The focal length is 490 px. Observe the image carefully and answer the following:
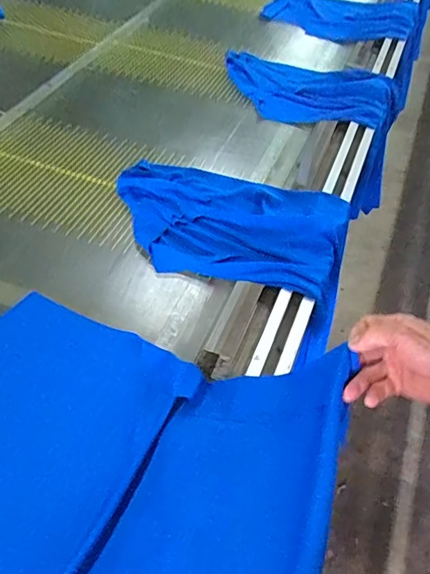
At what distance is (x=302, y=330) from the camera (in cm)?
65.2

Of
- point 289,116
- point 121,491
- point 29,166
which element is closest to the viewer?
point 121,491

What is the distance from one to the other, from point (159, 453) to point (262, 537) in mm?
161

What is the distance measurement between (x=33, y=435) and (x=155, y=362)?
162mm

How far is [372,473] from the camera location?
1.304 metres

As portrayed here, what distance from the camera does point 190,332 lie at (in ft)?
2.221

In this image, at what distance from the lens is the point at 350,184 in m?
1.115

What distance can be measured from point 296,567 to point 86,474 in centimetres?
25.6

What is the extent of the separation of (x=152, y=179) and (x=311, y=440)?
552 mm

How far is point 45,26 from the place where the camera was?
1.246 m

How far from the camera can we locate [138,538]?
1.620ft

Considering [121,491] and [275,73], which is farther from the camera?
[275,73]

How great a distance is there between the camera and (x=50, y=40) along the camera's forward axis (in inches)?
48.23

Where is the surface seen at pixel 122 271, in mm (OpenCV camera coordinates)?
(-139, -22, 768)

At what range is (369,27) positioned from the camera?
1327 mm

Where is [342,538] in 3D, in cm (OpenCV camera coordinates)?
(34.1, 67.4, 123.3)

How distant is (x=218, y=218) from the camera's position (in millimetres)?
809

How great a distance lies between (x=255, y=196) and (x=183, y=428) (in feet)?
1.432

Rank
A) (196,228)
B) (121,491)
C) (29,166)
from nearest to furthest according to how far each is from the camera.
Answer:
1. (121,491)
2. (196,228)
3. (29,166)

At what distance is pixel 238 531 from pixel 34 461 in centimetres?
24.7

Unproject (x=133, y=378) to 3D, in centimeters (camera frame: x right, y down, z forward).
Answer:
(-9.9, 11.4, 60.6)

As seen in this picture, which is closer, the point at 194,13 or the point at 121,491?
the point at 121,491

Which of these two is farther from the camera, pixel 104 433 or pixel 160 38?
pixel 160 38
